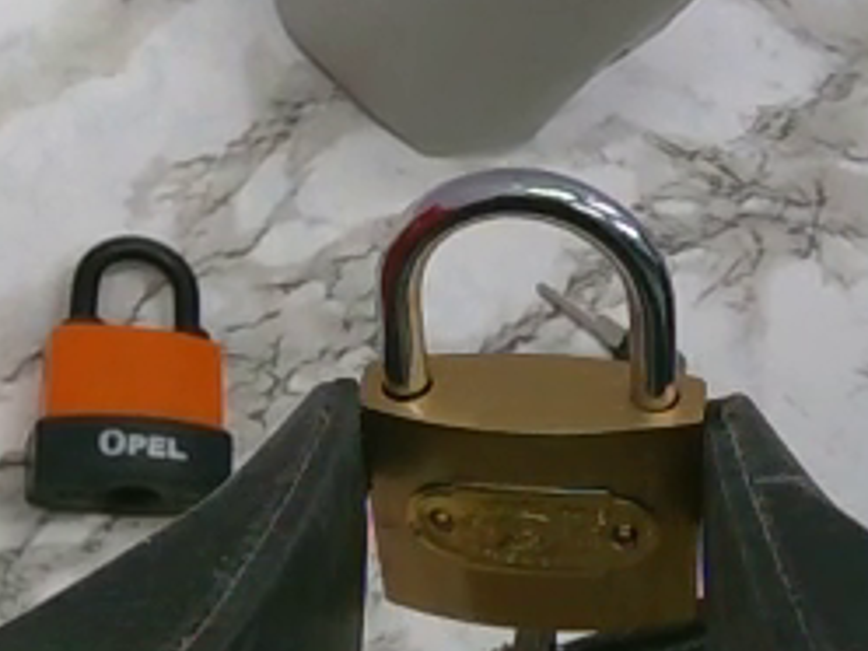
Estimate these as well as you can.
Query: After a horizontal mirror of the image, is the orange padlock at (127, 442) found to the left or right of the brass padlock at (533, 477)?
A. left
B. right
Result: B.
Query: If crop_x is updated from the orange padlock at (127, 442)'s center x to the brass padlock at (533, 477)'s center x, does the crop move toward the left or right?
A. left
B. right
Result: B.
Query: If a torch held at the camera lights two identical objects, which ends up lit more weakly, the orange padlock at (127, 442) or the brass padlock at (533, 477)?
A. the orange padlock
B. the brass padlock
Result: A.
